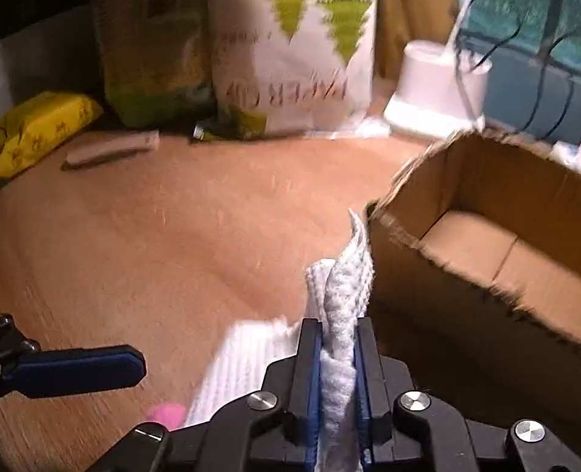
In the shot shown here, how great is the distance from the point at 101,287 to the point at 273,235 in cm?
12.2

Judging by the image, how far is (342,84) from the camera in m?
0.30

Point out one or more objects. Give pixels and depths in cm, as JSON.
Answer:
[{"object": "cloth", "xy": [341, 313], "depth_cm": 10.9}, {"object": "counter", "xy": [147, 253], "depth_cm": 24.0}, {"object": "box", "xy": [571, 319], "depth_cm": 18.1}]

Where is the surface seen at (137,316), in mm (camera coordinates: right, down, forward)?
(-92, 47, 205)

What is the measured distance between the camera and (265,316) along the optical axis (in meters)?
0.21

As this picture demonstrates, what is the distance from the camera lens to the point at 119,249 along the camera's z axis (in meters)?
0.24

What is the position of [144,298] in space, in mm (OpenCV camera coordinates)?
(-90, 38, 215)

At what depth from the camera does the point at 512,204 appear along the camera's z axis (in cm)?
22.5

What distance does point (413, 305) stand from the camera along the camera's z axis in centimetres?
17.6

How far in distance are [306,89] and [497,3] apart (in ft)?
0.98

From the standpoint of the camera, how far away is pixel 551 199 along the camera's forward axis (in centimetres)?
20.2

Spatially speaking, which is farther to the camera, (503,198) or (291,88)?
(291,88)

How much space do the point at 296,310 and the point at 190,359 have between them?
65 millimetres

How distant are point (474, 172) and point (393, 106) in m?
0.15

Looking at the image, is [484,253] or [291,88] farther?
[291,88]

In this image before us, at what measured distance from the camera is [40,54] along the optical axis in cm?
36.7

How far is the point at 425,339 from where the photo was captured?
0.610 feet

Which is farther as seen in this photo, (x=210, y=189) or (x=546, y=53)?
(x=546, y=53)
